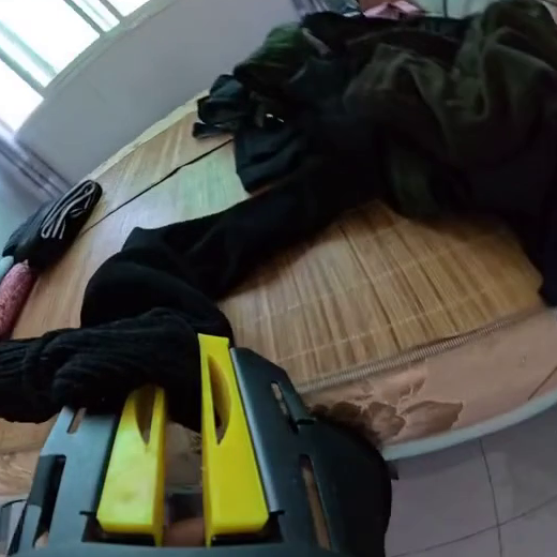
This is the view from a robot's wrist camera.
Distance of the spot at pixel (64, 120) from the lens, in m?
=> I'd estimate 2.113m.
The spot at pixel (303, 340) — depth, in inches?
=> About 15.6in from the camera.
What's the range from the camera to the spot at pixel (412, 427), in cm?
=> It's roughly 36.5cm from the lens.
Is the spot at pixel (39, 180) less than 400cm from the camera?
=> Yes
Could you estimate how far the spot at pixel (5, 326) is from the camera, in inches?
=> It's roughly 33.6in from the lens.
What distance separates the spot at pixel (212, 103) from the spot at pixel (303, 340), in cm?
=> Roughly 87.5cm.
